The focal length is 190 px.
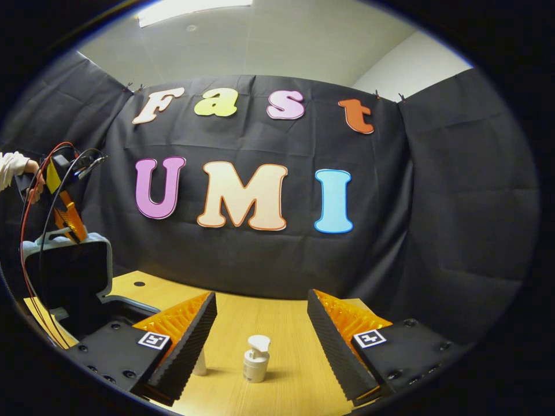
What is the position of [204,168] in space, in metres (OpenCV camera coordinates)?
(-0.348, -0.221, 0.839)

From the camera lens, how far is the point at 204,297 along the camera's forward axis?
0.127 m

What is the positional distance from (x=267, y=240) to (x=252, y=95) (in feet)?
3.433

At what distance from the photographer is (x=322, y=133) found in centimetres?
94.7

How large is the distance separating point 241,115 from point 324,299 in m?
1.134

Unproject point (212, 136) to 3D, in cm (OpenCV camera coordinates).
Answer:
(-35.0, -44.9, 91.4)

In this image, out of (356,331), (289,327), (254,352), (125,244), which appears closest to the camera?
(356,331)

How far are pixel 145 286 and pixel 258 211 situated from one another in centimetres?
68.9

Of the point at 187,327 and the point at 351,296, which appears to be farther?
the point at 351,296

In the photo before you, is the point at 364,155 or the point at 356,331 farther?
the point at 364,155

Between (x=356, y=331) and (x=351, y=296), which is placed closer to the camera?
(x=356, y=331)

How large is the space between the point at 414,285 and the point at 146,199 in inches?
58.28

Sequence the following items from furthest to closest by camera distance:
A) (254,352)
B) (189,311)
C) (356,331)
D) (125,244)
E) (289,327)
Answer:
1. (125,244)
2. (289,327)
3. (254,352)
4. (189,311)
5. (356,331)

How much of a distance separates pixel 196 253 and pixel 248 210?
1.085 ft

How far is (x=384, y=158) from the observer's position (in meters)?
0.897

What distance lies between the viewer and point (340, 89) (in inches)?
40.67

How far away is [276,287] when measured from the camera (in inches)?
30.68

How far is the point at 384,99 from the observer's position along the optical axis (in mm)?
1012

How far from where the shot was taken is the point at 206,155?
0.867 meters

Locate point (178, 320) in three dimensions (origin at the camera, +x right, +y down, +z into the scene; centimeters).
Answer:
(-6.1, 8.1, 8.6)

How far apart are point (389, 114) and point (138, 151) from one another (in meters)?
1.655

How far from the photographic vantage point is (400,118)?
38.05 inches

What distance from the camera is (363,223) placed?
81.9 centimetres
